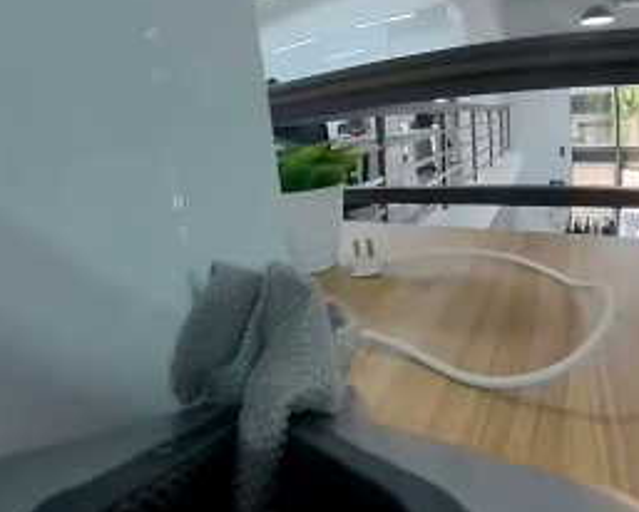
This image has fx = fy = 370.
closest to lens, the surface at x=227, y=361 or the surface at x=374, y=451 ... The surface at x=374, y=451
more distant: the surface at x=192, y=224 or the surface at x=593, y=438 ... The surface at x=593, y=438
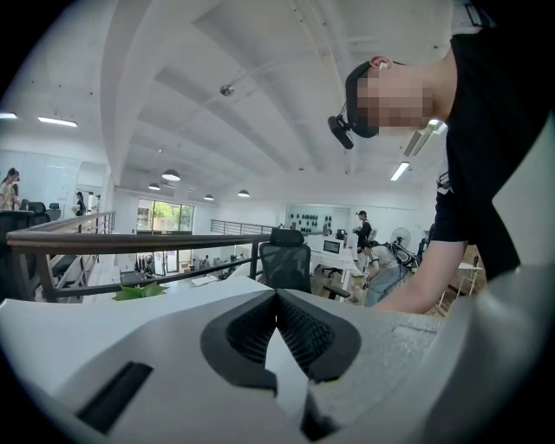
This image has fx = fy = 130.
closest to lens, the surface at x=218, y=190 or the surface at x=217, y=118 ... The surface at x=217, y=118
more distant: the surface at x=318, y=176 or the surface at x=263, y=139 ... The surface at x=318, y=176
